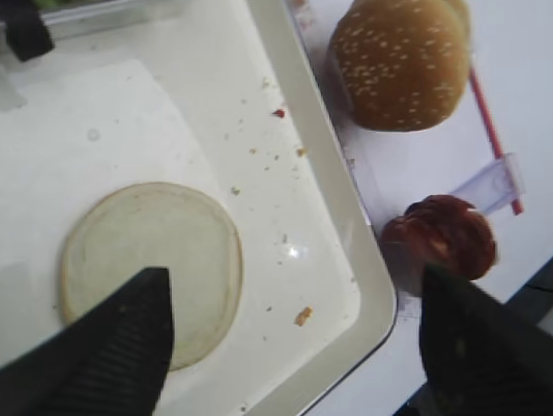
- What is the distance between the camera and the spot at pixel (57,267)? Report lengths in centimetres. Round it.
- About 25 cm
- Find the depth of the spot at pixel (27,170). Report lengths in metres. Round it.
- About 0.24 m
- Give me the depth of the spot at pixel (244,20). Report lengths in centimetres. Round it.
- About 30 cm
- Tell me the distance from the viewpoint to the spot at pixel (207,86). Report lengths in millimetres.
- About 288 mm
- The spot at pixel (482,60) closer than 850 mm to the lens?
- Yes
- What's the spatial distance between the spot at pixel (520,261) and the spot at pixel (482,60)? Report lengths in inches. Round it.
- About 7 in
